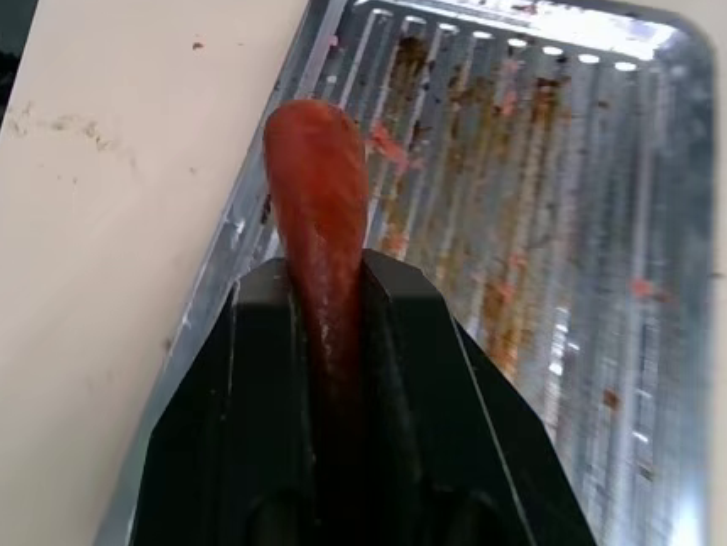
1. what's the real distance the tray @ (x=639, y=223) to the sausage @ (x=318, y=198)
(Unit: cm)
15.9 cm
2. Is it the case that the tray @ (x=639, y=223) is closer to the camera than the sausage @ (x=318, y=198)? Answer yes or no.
no
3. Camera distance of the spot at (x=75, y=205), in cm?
20.9 cm
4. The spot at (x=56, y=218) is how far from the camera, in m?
0.205 m
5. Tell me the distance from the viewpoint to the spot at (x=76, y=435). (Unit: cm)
18.7 cm
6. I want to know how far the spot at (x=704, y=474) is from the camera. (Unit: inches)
7.4 in
